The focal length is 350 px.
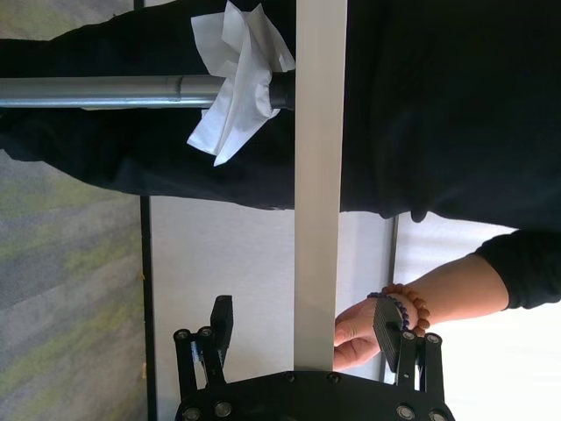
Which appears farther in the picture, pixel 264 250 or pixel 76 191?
pixel 264 250

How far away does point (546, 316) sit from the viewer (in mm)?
1145

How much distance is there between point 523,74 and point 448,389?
1.233 meters

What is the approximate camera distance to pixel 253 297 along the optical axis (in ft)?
4.461

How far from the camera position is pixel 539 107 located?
385 millimetres

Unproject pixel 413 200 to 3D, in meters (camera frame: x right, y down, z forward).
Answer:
(0.198, -0.018, 0.516)

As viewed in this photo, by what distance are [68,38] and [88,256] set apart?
730mm

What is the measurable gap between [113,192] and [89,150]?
63.6 cm

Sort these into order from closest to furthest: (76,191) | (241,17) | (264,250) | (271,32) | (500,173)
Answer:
(241,17), (271,32), (500,173), (76,191), (264,250)

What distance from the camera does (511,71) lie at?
38.6cm

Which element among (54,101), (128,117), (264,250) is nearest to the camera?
(54,101)

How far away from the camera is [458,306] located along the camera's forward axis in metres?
0.514

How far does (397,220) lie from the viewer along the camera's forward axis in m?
1.205

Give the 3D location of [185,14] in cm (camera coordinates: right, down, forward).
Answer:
(-14.3, -29.7, 51.5)

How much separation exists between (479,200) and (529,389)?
1129 millimetres

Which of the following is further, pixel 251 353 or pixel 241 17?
pixel 251 353

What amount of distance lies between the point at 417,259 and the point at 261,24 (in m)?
1.110

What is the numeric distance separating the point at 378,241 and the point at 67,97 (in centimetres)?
109.9

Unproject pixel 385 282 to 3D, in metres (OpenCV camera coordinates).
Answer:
(0.383, 0.258, 1.264)

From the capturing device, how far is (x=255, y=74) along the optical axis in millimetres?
258

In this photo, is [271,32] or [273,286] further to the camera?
[273,286]

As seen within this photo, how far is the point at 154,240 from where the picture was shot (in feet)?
4.612

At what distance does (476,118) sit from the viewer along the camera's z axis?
0.413 metres
